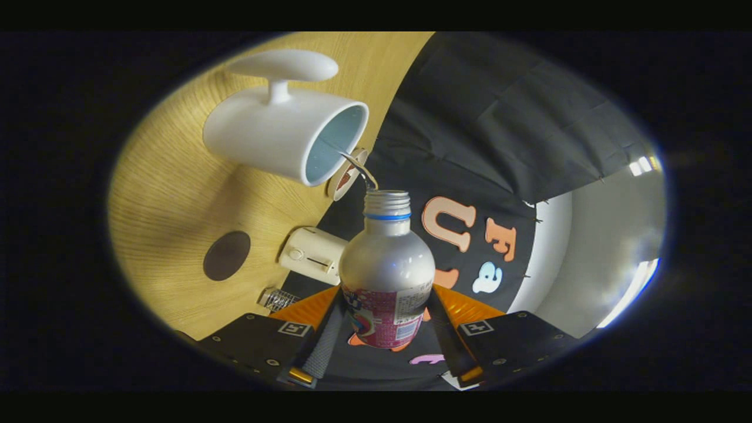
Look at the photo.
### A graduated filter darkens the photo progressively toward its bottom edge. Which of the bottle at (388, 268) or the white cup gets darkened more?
the bottle

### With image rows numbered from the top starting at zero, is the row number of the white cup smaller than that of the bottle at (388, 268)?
yes

